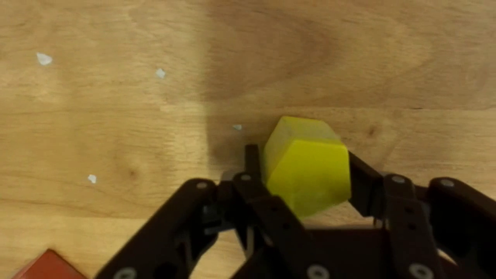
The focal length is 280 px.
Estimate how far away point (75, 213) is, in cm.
19.3
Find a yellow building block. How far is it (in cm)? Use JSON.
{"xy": [310, 170], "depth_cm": 13.0}
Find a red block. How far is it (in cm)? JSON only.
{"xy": [49, 267], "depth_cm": 19.5}
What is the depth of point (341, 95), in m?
0.158
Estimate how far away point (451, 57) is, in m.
0.149
